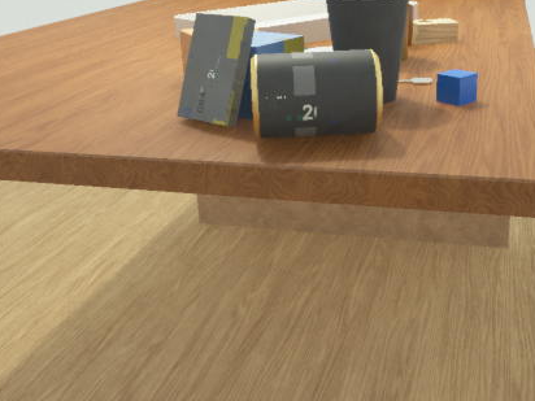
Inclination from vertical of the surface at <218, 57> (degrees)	22
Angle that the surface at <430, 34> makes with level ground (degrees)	90
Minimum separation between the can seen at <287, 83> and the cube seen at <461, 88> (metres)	0.100
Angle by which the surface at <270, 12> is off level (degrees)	89
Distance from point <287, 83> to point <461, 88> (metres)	0.211
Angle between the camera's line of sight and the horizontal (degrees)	22
